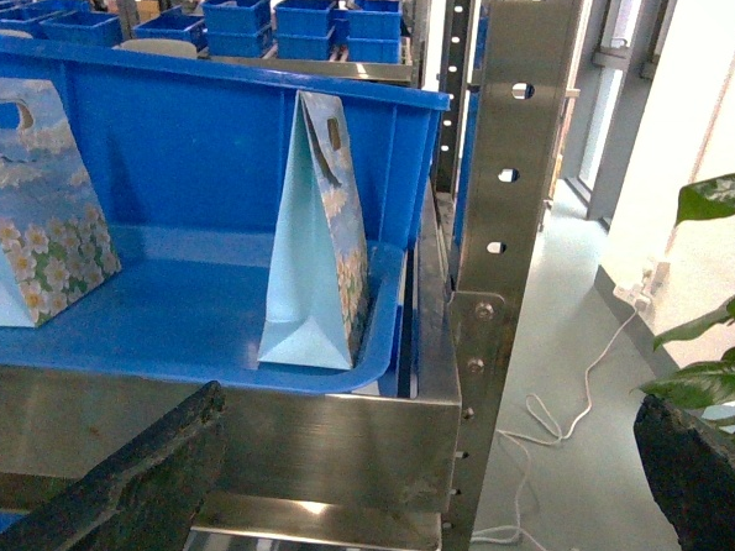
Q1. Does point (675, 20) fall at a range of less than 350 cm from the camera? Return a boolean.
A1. true

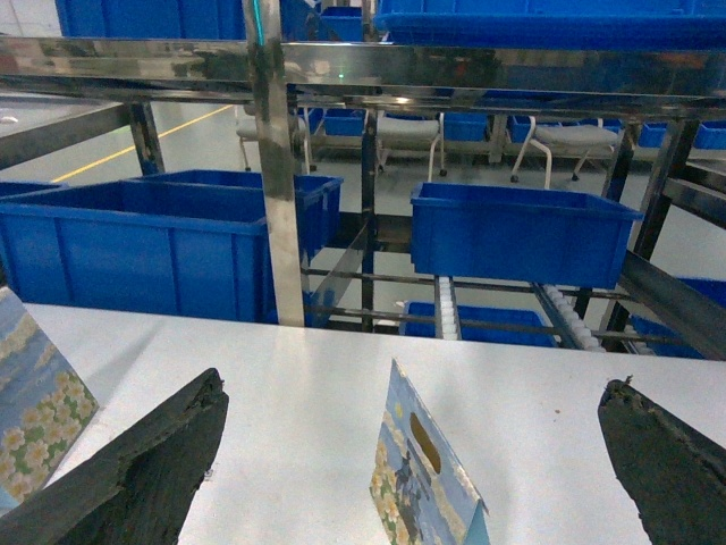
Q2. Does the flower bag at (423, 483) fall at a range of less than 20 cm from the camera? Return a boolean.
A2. false

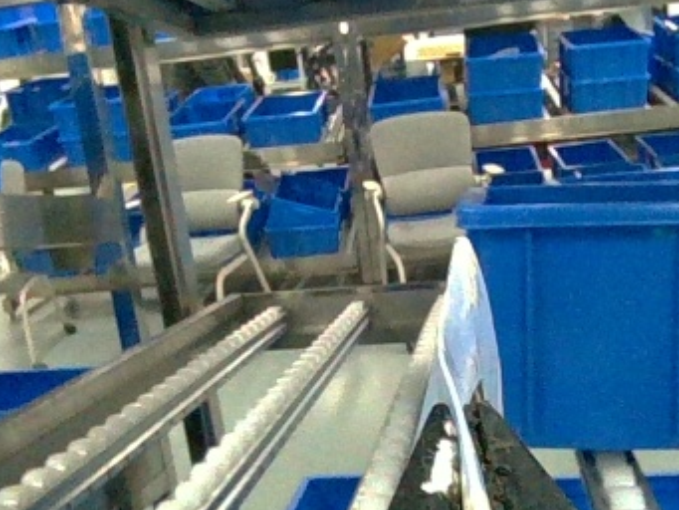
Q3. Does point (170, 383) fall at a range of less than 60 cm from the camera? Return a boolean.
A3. false

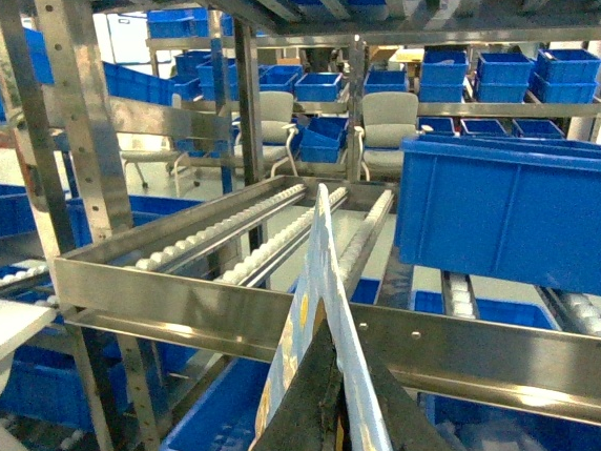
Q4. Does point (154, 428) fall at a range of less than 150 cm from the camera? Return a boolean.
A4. true

